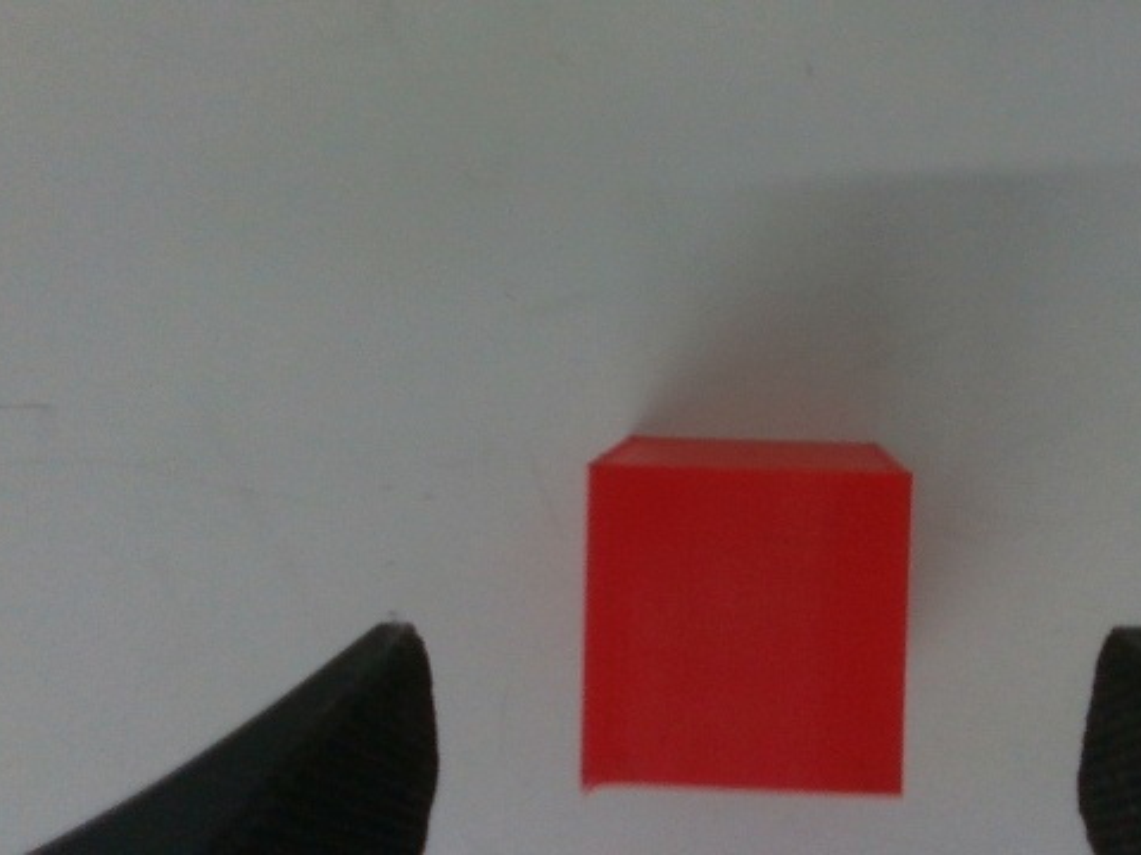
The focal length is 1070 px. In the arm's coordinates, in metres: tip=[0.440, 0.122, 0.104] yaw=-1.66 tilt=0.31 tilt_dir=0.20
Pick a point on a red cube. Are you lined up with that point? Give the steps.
Red cube: pixel (747, 537)
Spot straight below the gripper: (768, 613)
Offset right in the image ≈ -0.004 m
Offset up in the image ≈ 0.012 m
Image right, in the arm's axes = (cos(yaw), sin(yaw)) = (cos(-1.66), sin(-1.66)) = (-0.089, -0.996)
Image up, in the arm's axes = (-sin(yaw), cos(yaw)) = (0.996, -0.089)
Move = offset right * image right + offset up * image up = -0.004 * (-0.089, -0.996) + 0.012 * (0.996, -0.089) = (0.012, 0.003) m
New position = tip + move = (0.440, 0.122) + (0.012, 0.003) = (0.452, 0.125) m
Length of the move = sqrt(0.012^2 + 0.003^2) = 0.012 m
Lined up (within 0.02 m)? 0.012 < 0.02, so yes
